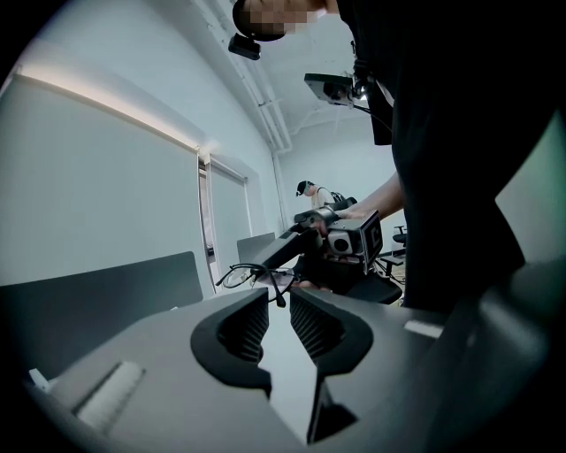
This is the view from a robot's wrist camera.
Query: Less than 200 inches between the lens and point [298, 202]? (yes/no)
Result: yes
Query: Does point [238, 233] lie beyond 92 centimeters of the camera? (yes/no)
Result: yes
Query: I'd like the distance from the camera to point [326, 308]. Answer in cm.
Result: Looks like 6.8 centimeters.
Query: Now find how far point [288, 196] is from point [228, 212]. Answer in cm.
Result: About 175.4 centimeters.
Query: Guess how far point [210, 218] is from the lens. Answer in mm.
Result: About 1054 millimeters.
